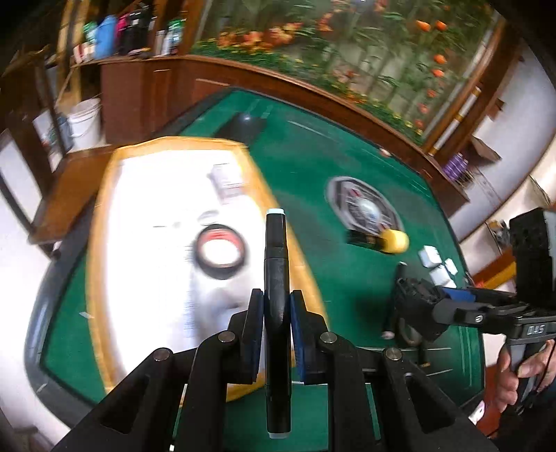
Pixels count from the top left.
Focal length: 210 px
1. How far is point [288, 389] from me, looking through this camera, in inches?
3.8 inches
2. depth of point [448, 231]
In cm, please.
52.7 centimeters
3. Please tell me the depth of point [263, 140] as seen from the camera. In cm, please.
40.4 centimeters
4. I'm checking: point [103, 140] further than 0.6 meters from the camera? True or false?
true
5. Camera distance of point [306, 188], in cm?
35.6 centimeters
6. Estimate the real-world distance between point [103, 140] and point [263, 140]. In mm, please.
1726 millimeters
